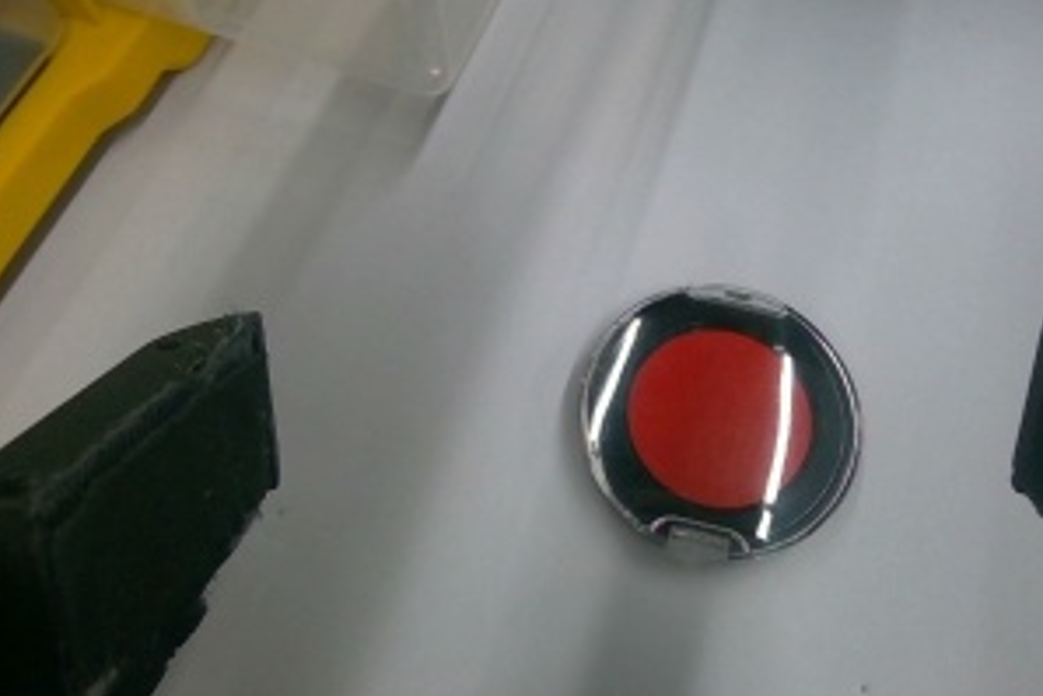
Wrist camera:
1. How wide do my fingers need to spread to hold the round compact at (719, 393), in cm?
6.1 centimeters
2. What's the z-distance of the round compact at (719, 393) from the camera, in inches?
6.7 inches
